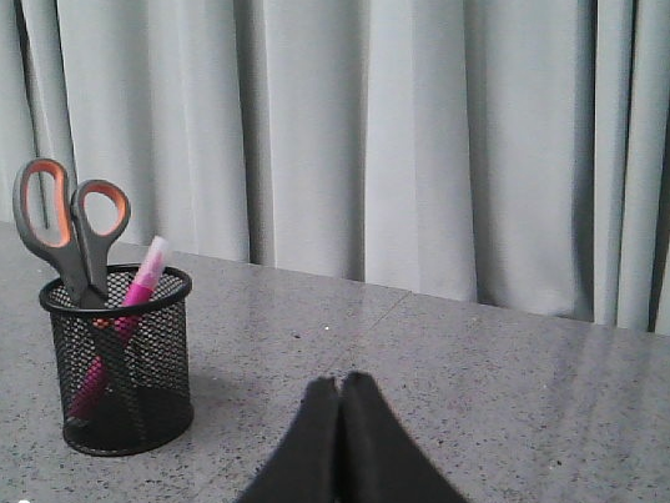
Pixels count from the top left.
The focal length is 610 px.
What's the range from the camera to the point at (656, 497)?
34.8 cm.

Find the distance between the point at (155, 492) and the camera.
34.4 cm.

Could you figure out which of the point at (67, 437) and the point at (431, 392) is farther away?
The point at (431, 392).

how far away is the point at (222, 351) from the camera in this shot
51.7 cm.

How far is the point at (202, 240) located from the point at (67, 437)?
41.9 cm.

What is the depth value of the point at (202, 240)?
78.3 cm.

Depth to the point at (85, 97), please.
78.3 cm.

